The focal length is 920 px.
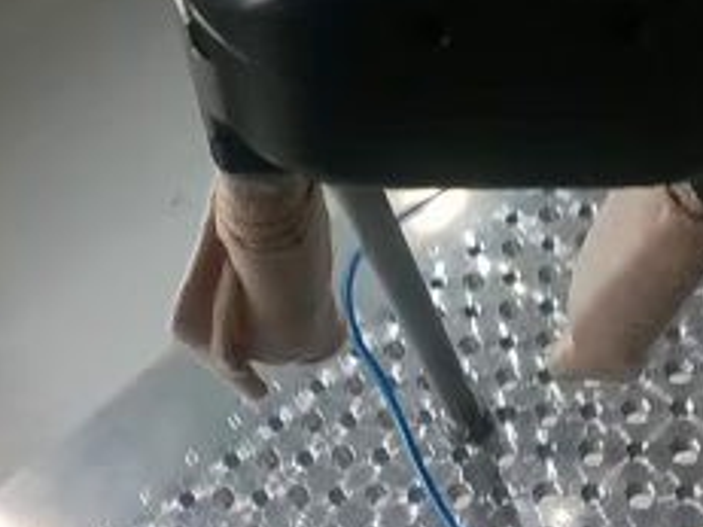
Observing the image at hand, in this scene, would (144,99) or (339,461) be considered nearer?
(339,461)

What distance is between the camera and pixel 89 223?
154.8 cm

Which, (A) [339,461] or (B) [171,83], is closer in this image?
(A) [339,461]

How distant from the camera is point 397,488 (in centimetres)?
30.8

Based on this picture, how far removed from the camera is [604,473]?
28.8cm

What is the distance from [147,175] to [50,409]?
43.8 cm

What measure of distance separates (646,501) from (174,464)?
0.167 metres

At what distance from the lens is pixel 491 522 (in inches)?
11.43

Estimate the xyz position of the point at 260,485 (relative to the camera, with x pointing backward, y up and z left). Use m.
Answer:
(-0.325, -0.078, 0.032)

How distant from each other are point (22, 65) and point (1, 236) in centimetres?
47.3

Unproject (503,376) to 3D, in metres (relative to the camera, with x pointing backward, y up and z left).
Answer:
(-0.320, -0.039, -0.053)

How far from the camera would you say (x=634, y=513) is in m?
0.277

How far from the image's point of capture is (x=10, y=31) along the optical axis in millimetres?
1998

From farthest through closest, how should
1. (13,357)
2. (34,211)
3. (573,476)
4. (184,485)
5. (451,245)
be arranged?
(34,211), (13,357), (451,245), (184,485), (573,476)

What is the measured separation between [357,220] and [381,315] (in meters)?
0.127

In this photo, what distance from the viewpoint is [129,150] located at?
1631 millimetres

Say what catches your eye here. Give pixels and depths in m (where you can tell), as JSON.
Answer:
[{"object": "thin post", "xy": [394, 272], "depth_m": 0.245}, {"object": "blue cable", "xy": [412, 452]}]

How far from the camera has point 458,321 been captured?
0.340 metres
